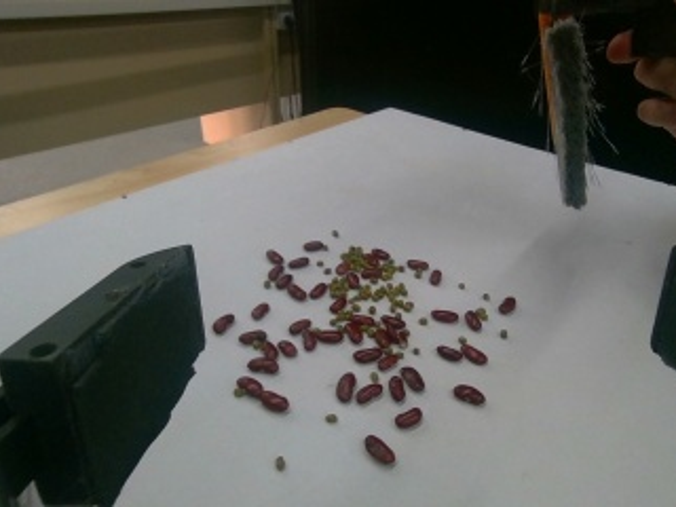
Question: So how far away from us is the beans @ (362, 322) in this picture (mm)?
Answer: ~285 millimeters

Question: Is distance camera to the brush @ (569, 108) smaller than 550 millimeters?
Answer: Yes

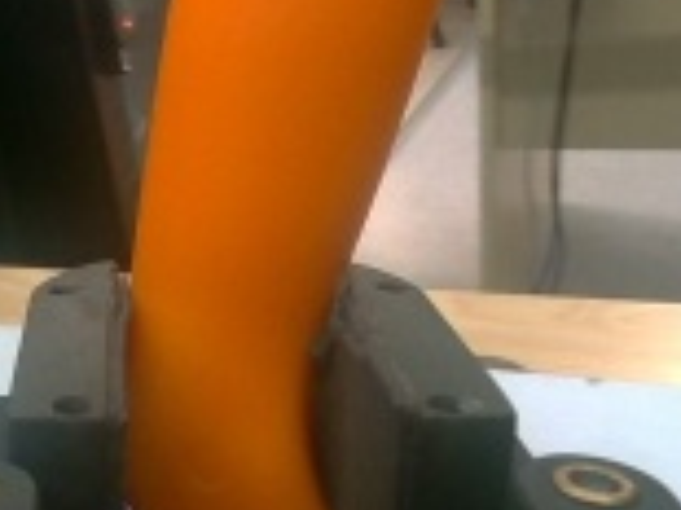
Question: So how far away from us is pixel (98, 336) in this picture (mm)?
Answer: ~87 millimeters

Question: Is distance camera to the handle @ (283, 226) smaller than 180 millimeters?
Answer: Yes

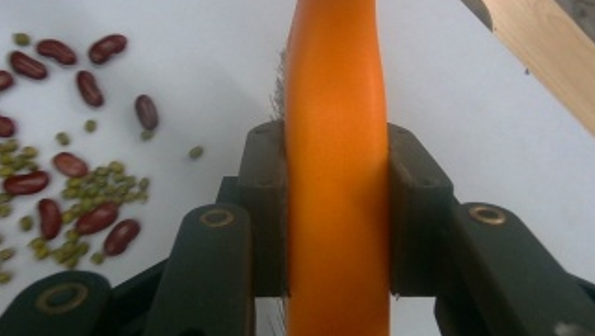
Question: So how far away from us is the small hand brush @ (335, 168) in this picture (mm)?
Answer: ~71 millimeters

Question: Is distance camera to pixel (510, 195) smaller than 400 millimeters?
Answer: Yes

